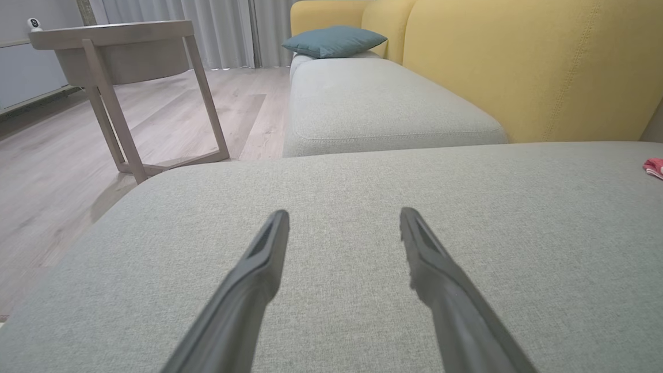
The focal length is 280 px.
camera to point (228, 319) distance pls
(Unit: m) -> 0.062m
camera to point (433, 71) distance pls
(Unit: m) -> 1.181m
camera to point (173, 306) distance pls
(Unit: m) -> 0.234m
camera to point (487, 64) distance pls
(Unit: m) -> 0.811m
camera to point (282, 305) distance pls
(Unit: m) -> 0.228m
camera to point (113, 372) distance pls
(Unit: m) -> 0.193m
